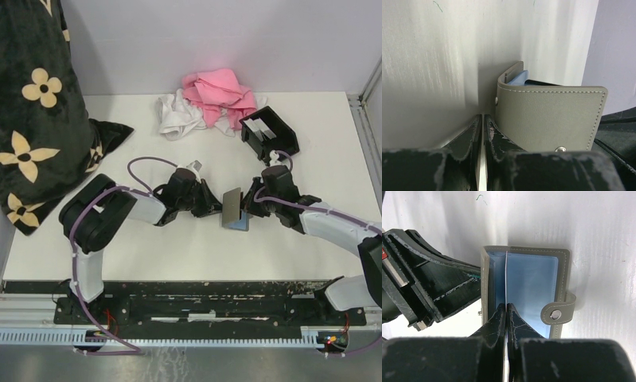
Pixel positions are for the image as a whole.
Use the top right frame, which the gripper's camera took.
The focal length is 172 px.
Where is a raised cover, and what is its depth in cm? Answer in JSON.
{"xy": [547, 117], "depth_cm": 12.3}
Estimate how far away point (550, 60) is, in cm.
26.0
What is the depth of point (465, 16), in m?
0.113
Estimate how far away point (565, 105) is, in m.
0.119
